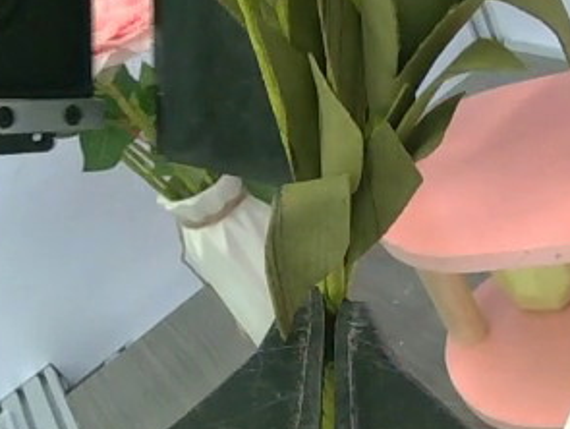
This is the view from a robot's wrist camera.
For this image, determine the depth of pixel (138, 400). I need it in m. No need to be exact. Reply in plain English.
0.79 meters.

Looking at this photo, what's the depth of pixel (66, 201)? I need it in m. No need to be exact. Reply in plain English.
About 0.88 meters from the camera.

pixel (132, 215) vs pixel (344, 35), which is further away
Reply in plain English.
Pixel (132, 215) is further away.

